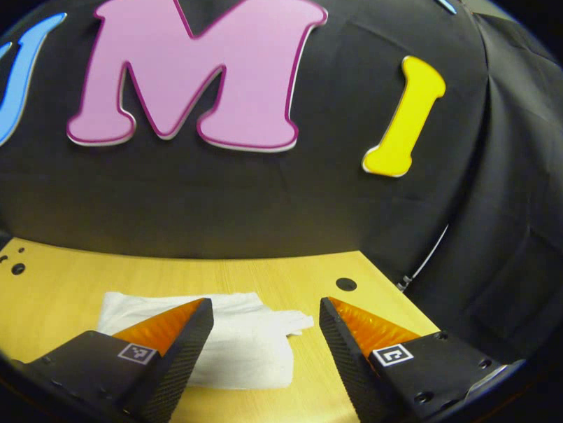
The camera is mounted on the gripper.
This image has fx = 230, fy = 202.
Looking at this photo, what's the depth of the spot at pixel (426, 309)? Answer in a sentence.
It's roughly 0.585 m from the lens.

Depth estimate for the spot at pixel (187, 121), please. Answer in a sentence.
It's 0.265 m away.

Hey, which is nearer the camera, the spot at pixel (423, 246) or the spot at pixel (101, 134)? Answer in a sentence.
The spot at pixel (101, 134) is in front.

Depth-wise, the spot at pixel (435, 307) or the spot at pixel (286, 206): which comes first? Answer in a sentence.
I'd say the spot at pixel (286, 206).

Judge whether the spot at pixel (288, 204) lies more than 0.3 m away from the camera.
Yes.

